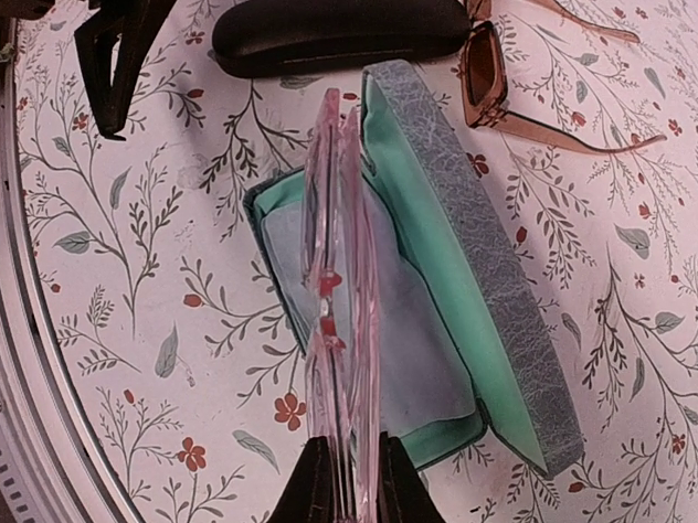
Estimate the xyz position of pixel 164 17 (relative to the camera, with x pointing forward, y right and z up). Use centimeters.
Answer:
(14.0, -8.9, 11.7)

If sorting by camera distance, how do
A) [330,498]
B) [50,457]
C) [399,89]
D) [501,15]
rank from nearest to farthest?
1. [330,498]
2. [399,89]
3. [50,457]
4. [501,15]

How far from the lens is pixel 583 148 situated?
20.7 centimetres

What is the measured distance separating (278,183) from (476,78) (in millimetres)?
134

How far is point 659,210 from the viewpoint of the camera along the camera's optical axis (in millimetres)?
200

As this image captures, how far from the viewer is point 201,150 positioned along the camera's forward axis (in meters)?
0.21

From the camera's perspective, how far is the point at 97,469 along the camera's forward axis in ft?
0.56

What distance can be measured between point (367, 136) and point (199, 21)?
0.18m

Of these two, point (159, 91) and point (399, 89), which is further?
point (159, 91)

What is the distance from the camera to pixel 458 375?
0.529 feet

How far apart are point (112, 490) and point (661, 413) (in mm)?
352

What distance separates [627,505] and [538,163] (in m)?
0.23

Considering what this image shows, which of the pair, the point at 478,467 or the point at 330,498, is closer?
the point at 330,498

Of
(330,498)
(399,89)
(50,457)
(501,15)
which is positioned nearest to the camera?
(330,498)

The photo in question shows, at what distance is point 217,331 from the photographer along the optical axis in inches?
7.38

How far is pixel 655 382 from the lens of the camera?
179mm

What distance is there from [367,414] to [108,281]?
0.18m

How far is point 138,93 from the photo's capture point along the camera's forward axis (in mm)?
216

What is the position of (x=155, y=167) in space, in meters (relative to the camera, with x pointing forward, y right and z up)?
(0.205, -0.118, 0.058)

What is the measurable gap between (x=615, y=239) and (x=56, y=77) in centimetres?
43.5

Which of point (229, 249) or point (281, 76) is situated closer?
point (229, 249)

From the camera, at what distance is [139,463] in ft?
0.57

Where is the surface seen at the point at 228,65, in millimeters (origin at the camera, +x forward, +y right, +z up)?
(194, -71, 116)
